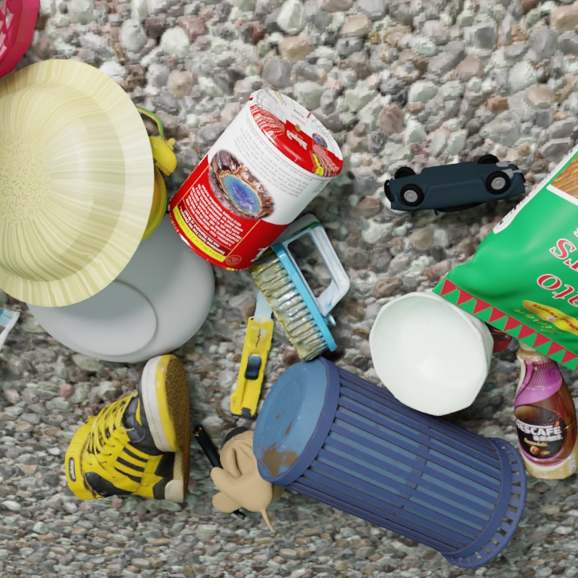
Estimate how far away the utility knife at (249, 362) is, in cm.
74.2
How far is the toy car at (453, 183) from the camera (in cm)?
60.2
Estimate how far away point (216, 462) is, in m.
0.841
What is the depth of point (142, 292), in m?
0.627
